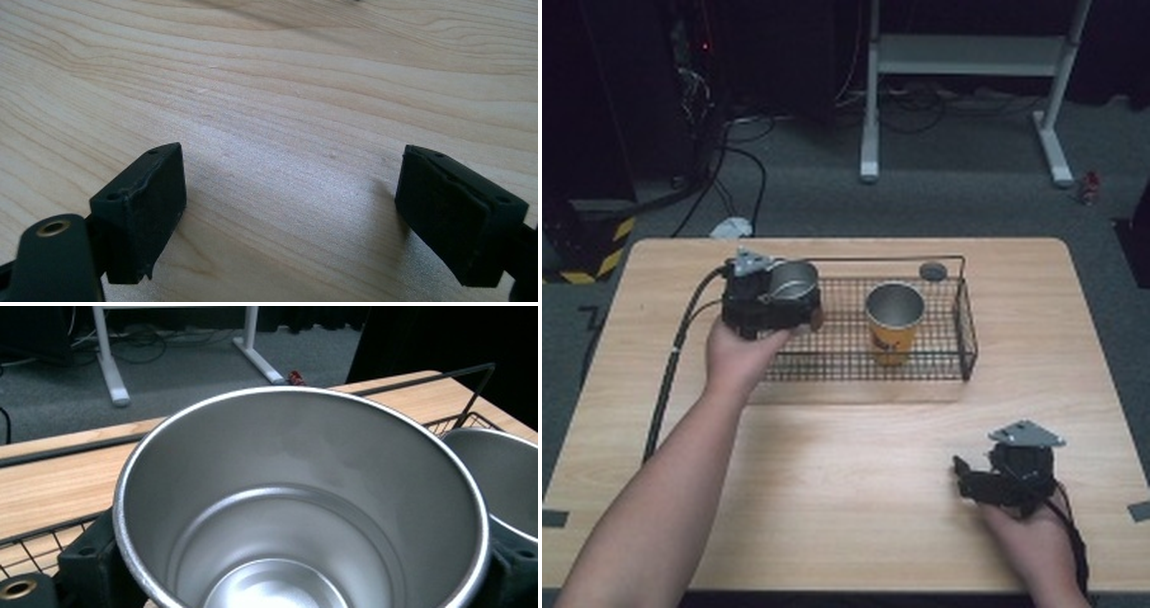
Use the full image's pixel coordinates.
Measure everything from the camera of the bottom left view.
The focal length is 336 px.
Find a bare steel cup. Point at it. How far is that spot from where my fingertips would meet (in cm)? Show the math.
Where the fingertips would meet: pixel (279, 513), depth ≈ 11.4 cm
Bare steel cup: pixel (295, 537), depth ≈ 12.3 cm
Forward = object depth − fingertip depth = 12.3 − 11.4 = 0.9 cm
Right of the fingertips ≈ 0.6 cm
Down from the fingertips ≈ 1.0 cm
Straight-line distance = √(forward² + right² + down²) = √(0.9² + 0.6² + 1.0²) = 1.5 cm
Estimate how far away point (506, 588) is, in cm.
6.4
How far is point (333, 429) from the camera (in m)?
0.099
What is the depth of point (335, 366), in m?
1.876
